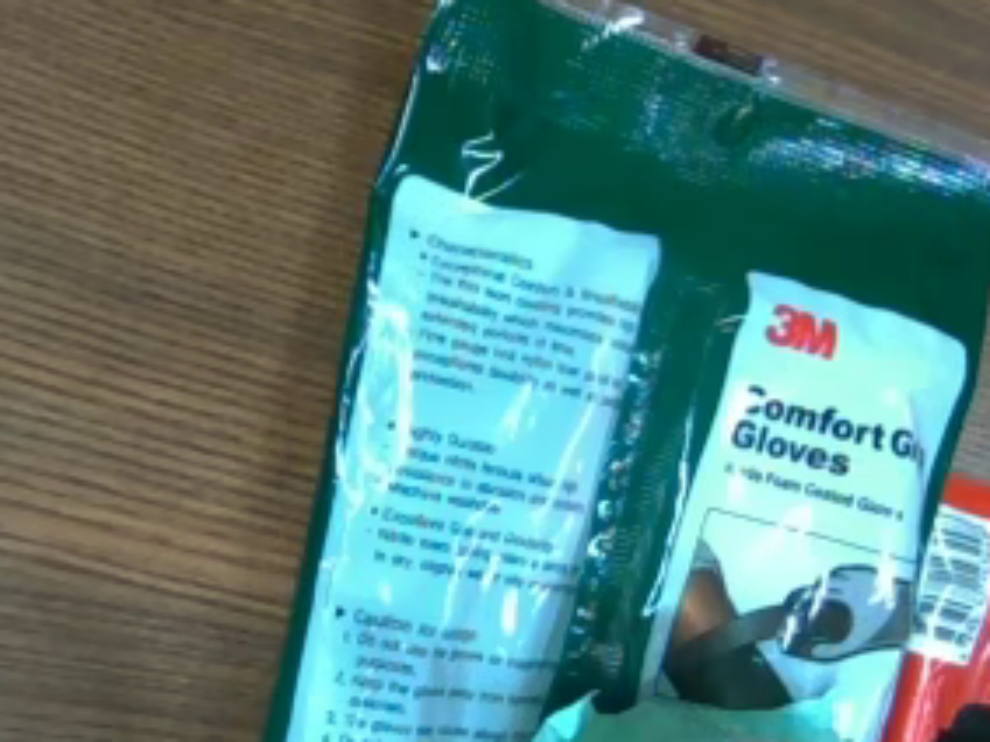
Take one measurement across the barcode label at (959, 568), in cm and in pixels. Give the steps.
Actual span ≈ 3.1 cm
Endpoints: (939, 659), (971, 516)
Apparent span = √((971 - 939)² + (659 - 516)²) = 147 px
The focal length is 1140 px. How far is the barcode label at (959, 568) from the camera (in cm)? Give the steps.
Depth = focal length × actual span / apparent span = 1140 × 3.1 / 147 = 24.0 cm
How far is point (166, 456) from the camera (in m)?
0.203
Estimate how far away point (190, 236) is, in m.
0.203
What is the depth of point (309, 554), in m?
0.198
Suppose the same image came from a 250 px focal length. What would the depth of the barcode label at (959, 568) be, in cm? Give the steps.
Depth = focal length × actual span / apparent span = 250 × 3.1 / 147 = 5.3 cm
